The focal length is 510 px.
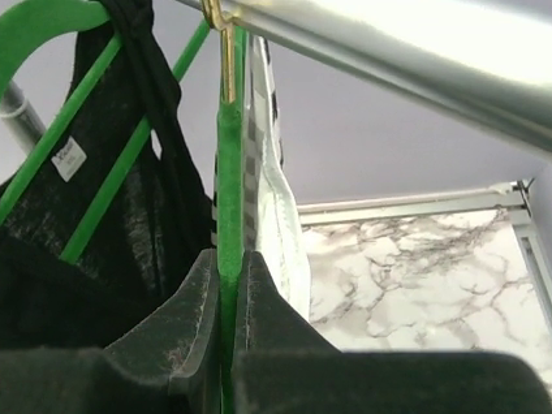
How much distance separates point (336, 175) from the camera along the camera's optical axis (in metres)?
0.669

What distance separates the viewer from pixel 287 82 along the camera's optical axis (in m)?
0.524

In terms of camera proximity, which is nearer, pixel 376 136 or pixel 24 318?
pixel 24 318

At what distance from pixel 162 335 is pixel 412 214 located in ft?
2.085

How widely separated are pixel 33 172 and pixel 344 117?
388 mm

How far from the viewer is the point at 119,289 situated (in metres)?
0.338

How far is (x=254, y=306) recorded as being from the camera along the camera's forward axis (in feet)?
0.328

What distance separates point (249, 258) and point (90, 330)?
205 mm

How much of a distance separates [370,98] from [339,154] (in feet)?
0.316

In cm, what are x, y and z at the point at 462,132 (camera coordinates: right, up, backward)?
(22.2, 8.9, -61.5)

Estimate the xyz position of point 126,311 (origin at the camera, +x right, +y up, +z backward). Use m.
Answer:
(-0.101, -0.071, -0.342)

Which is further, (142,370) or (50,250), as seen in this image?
(50,250)

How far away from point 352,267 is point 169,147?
0.351m

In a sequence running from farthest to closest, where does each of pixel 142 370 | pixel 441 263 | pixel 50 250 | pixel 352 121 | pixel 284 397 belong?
1. pixel 441 263
2. pixel 352 121
3. pixel 50 250
4. pixel 142 370
5. pixel 284 397

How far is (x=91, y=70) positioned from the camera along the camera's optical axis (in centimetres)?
28.5

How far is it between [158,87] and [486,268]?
18.79 inches

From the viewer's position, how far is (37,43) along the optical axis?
0.236 metres

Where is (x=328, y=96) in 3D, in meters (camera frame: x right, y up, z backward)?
(0.056, 0.118, -0.549)

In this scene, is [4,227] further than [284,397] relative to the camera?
Yes

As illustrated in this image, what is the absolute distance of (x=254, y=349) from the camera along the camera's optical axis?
0.261 feet

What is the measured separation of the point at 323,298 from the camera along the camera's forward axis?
0.633 meters

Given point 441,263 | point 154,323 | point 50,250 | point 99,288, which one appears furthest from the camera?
point 441,263

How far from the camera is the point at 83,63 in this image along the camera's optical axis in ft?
0.942
